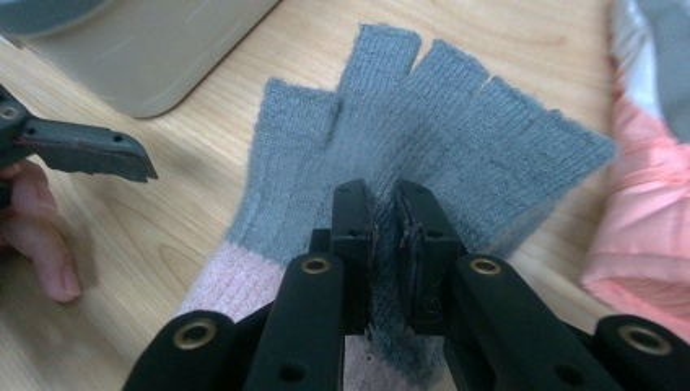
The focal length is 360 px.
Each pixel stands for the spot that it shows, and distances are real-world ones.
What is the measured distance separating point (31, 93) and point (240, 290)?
248 millimetres

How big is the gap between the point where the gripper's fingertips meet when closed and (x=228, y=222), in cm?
10.1

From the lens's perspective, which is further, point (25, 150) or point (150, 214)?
point (150, 214)

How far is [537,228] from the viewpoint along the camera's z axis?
16.2cm

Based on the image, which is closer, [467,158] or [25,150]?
[467,158]

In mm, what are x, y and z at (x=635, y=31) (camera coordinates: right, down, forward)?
(142, -79, 171)

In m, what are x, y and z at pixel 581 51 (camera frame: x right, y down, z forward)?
(0.134, -0.081, 0.199)

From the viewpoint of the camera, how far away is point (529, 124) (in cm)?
10.1

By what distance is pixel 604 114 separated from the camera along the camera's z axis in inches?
7.08

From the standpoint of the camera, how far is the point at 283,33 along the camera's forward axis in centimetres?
23.7

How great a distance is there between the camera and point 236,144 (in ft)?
0.67

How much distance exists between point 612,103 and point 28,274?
32.2 cm

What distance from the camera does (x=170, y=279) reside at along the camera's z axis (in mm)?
177

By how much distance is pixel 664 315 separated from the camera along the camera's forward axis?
0.427 feet

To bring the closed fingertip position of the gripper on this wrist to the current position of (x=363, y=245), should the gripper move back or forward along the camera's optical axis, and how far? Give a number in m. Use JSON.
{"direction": "back", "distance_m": 0.039}

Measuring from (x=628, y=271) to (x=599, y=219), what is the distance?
5.0cm

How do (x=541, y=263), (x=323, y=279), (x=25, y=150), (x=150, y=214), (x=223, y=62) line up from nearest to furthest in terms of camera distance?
(x=323, y=279)
(x=25, y=150)
(x=541, y=263)
(x=150, y=214)
(x=223, y=62)

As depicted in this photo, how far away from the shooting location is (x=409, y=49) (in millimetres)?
113

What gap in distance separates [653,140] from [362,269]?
5.50 inches

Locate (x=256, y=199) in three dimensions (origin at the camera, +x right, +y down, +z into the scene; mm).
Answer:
(-27, 1, 110)

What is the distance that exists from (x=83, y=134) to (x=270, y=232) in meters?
0.08

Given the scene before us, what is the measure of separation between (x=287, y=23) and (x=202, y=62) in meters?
0.06

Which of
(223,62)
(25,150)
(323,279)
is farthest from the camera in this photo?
(223,62)

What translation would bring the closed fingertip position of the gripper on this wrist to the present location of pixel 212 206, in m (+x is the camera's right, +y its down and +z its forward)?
(-0.080, -0.001, 0.078)

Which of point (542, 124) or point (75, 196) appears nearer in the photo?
point (542, 124)

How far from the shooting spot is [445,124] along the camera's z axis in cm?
10.4

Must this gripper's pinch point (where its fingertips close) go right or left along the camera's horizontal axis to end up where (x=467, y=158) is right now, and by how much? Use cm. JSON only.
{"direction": "right", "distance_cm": 2.7}
